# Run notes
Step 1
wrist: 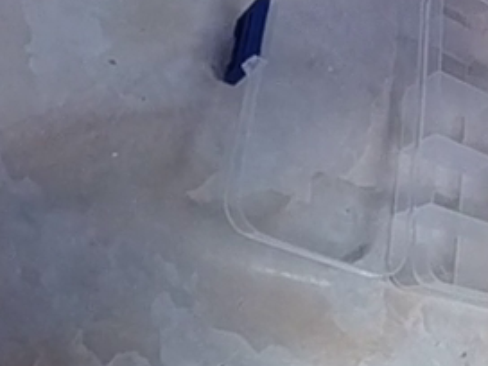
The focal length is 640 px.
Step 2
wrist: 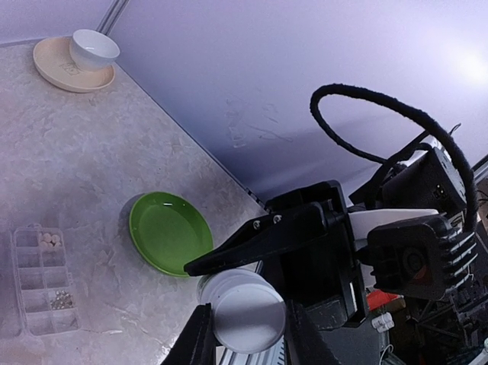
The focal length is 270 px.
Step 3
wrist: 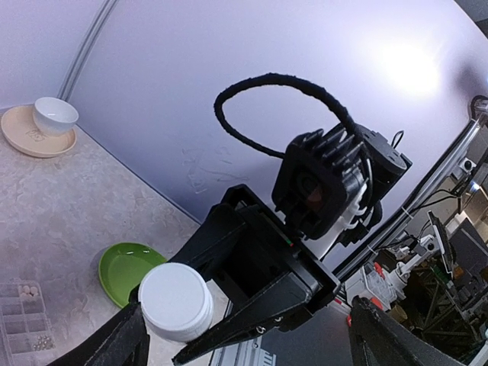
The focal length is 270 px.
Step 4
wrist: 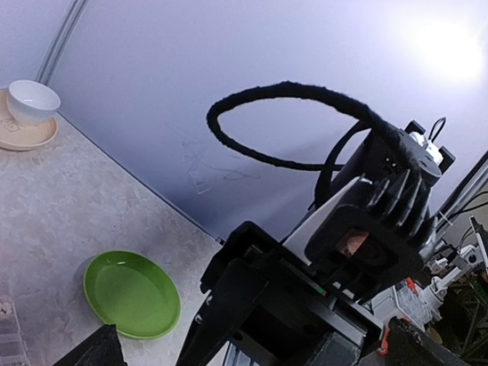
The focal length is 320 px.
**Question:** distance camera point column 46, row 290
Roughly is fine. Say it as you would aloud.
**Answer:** Three hundred thirty-five millimetres.

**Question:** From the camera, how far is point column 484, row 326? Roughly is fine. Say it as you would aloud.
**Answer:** Two thousand seven hundred eleven millimetres.

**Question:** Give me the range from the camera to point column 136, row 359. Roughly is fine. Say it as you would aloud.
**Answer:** Three hundred forty-four millimetres.

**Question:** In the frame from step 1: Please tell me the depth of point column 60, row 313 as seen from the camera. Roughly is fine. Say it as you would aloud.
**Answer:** One hundred sixty-seven millimetres.

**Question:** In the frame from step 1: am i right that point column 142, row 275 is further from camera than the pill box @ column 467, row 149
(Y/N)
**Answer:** N.

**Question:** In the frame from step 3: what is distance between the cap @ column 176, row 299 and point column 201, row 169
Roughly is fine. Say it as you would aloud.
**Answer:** Six hundred forty-one millimetres.

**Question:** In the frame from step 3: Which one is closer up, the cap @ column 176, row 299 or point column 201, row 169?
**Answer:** The cap @ column 176, row 299.

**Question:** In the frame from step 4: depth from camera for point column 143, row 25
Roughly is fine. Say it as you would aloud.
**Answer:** Six hundred forty-four millimetres.

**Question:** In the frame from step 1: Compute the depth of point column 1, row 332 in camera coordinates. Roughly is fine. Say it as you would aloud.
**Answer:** One hundred sixty millimetres.

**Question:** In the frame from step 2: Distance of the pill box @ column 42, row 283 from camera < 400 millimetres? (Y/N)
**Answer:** Y.

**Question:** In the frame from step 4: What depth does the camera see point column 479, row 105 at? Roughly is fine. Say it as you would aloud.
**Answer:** Five hundred fifty-seven millimetres.

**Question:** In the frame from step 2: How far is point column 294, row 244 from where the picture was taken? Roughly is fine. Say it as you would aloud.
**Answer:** One hundred forty-three millimetres.

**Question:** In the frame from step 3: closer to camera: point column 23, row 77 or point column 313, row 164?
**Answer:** Point column 313, row 164.

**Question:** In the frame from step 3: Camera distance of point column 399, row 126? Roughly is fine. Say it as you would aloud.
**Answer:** Six hundred five millimetres.

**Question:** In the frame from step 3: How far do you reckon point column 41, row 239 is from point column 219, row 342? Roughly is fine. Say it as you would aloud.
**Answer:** Three hundred ninety-one millimetres.

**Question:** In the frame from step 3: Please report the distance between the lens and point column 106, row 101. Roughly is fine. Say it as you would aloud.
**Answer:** Seven hundred four millimetres.

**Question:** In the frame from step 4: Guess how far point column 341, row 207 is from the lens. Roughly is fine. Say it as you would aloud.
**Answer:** Ninety-three millimetres.

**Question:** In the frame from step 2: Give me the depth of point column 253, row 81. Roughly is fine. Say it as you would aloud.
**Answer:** Six hundred twenty-six millimetres.

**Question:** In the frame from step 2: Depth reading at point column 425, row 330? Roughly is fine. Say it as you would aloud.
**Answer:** Two thousand five hundred seventy-three millimetres.

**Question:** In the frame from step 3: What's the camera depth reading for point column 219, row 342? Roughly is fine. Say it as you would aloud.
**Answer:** One hundred twelve millimetres.

